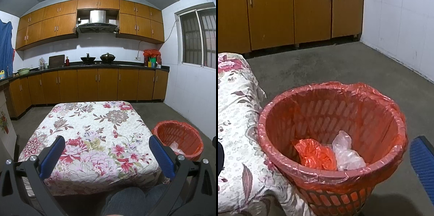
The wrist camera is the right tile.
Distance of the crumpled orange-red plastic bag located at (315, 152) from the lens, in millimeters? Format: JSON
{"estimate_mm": 520}

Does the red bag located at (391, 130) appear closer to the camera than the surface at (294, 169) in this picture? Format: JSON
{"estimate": false}

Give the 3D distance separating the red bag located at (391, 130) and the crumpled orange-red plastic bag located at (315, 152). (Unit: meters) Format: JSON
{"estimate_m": 0.183}

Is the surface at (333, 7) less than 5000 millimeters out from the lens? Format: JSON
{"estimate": true}

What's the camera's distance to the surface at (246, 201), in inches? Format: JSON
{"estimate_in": 11.4}

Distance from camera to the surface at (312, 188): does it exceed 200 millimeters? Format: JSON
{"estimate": true}

